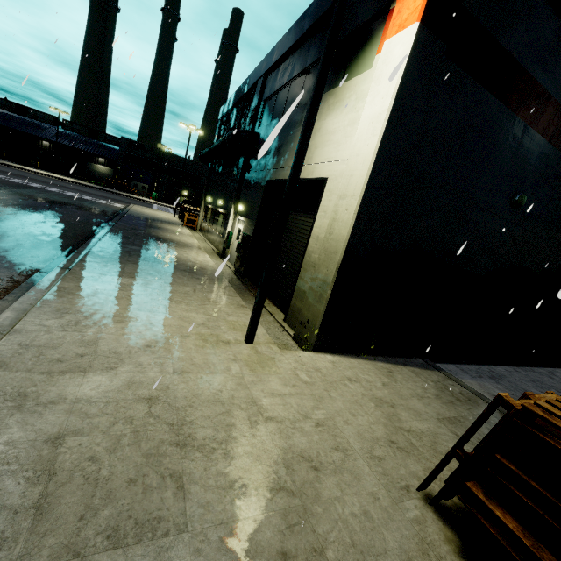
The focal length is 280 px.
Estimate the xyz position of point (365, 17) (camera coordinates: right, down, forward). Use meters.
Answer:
(2.32, -7.23, 7.70)

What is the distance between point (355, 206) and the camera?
21.2ft

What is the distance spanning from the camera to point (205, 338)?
6266 millimetres

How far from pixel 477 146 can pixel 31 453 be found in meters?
10.6

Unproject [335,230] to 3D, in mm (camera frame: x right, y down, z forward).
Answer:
(1366, -1235, 6996)

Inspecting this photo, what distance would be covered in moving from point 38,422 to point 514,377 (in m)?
13.4

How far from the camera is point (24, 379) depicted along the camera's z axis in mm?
3760

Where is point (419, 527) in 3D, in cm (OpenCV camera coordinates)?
(163, 289, 328)

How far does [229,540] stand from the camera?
262cm

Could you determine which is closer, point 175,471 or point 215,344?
point 175,471

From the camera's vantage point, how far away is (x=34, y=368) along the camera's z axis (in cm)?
400

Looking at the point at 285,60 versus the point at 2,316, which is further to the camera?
the point at 285,60

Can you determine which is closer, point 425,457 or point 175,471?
point 175,471

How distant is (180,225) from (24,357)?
910 inches

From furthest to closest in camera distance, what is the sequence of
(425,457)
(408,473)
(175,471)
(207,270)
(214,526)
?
(207,270) → (425,457) → (408,473) → (175,471) → (214,526)

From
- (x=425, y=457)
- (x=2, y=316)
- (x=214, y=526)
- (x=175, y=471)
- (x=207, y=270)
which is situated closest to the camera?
(x=214, y=526)

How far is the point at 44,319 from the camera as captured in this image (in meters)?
5.25

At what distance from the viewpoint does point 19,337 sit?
14.9 feet

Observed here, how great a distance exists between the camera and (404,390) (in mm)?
6516

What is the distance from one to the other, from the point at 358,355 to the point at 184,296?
532 cm

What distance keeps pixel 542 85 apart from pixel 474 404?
8918 millimetres

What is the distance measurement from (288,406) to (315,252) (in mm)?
4493

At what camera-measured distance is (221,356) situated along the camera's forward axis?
5.73 m
